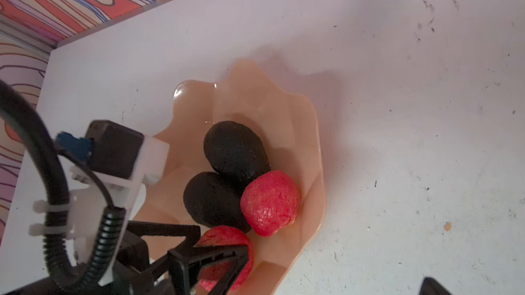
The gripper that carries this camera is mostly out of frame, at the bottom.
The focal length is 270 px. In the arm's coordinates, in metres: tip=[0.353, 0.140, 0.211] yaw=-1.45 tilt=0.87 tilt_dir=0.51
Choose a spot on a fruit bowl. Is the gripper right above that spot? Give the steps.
Fruit bowl: at (247, 100)
Spot straight below the gripper: (372, 254)
Error right in the picture ≈ -0.131 m
Error up in the picture ≈ 0.168 m
Picture right, in the arm's axes = (cos(yaw), sin(yaw)) = (cos(-1.45), sin(-1.45)) = (0.121, -0.993)
Picture up, in the arm's axes = (-sin(yaw), cos(yaw)) = (0.993, 0.121)
Move = error right × picture right + error up × picture up = -0.131 × (0.121, -0.993) + 0.168 × (0.993, 0.121) = (0.151, 0.150) m
Goal = tip + move = (0.353, 0.140) + (0.151, 0.150) = (0.504, 0.290) m
Length of the move = √(0.151² + 0.150²) = 0.213 m
Lined up (within 0.02 m)? 0.213 ≥ 0.02, so no
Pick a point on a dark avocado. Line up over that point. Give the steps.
Dark avocado: at (234, 150)
Spot straight below the gripper: (372, 254)
Error right in the picture ≈ -0.134 m
Error up in the picture ≈ 0.103 m
Picture right, in the arm's axes = (cos(yaw), sin(yaw)) = (cos(-1.45), sin(-1.45)) = (0.121, -0.993)
Picture up, in the arm's axes = (-sin(yaw), cos(yaw)) = (0.993, 0.121)
Move = error right × picture right + error up × picture up = -0.134 × (0.121, -0.993) + 0.103 × (0.993, 0.121) = (0.086, 0.146) m
Goal = tip + move = (0.353, 0.140) + (0.086, 0.146) = (0.439, 0.286) m
Length of the move = √(0.086² + 0.146²) = 0.169 m
Lined up before the move (within 0.02 m)? 0.169 ≥ 0.02, so no
